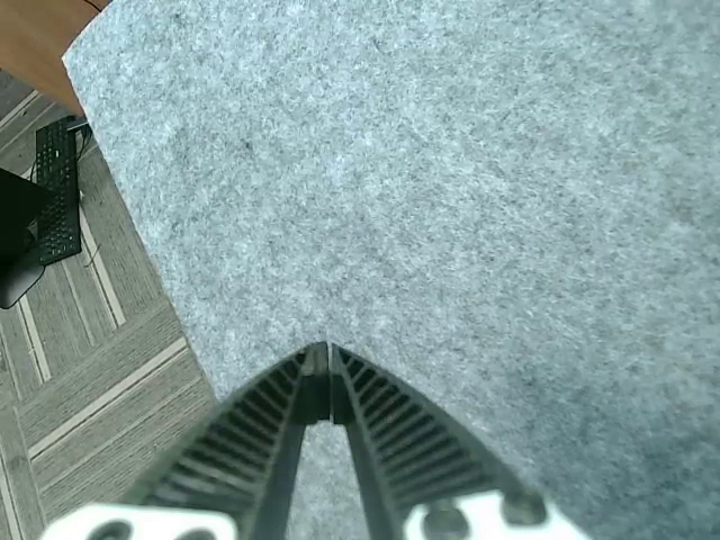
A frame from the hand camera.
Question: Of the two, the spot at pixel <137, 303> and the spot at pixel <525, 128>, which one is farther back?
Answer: the spot at pixel <137, 303>

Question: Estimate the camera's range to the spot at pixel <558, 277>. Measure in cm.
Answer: ~19.3 centimetres

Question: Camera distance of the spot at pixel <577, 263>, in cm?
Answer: ~19.1 centimetres

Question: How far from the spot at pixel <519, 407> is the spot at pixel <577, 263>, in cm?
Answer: ~5.8 centimetres

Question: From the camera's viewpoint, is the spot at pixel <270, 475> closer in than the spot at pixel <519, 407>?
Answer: yes

